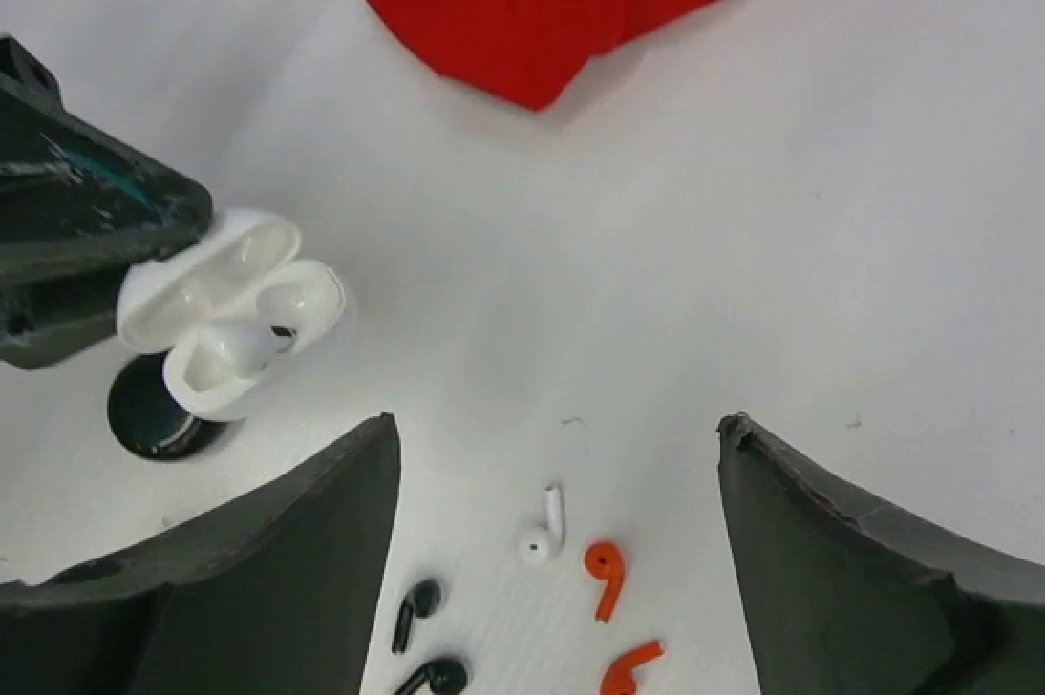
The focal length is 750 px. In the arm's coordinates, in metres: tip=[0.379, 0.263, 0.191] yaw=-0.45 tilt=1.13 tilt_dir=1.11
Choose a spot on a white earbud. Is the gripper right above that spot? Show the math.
White earbud: at (539, 545)
Going straight down, the gripper lands at: (551, 483)
Gap right in the image ≈ -0.004 m
Gap up in the image ≈ -0.025 m
Image right, in the arm's axes = (cos(yaw), sin(yaw)) = (cos(-0.45), sin(-0.45)) = (0.900, -0.435)
Image up, in the arm's axes = (-sin(yaw), cos(yaw)) = (0.435, 0.900)
Move = gap right × image right + gap up × image up = -0.004 × (0.900, -0.435) + (-0.025) × (0.435, 0.900) = (-0.014, -0.021) m
Goal = tip + move = (0.379, 0.263) + (-0.014, -0.021) = (0.365, 0.242) m
Length of the move = √((-0.014)² + (-0.021)²) = 0.025 m
Lined up (within 0.02 m)? 0.025 ≥ 0.02, so no
